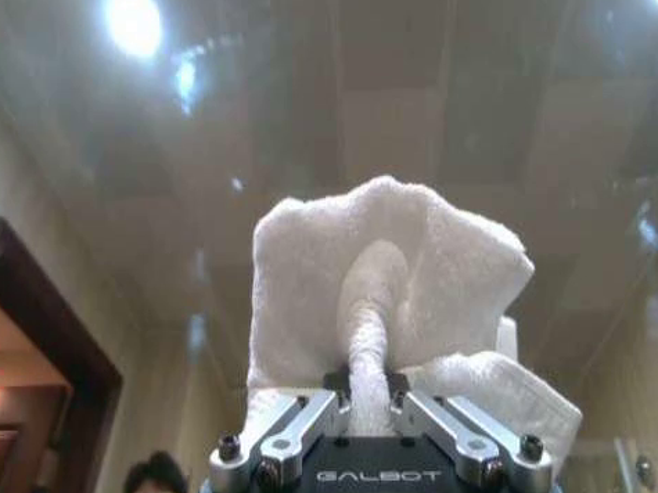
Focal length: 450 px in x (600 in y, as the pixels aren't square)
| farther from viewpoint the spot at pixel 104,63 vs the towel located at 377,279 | the spot at pixel 104,63 |
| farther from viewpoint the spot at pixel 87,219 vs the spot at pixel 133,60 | the spot at pixel 87,219 |
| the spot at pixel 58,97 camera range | 124.8 cm |
